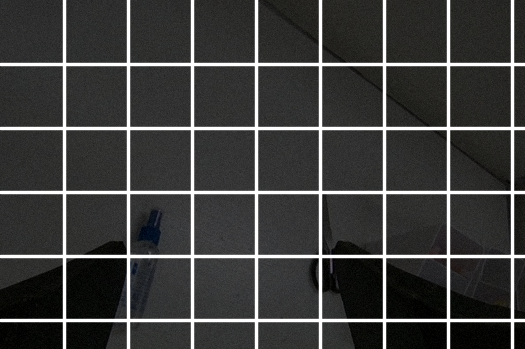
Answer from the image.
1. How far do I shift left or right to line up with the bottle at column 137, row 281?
4.2 inches left.
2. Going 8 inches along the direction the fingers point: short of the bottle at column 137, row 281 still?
Nope.
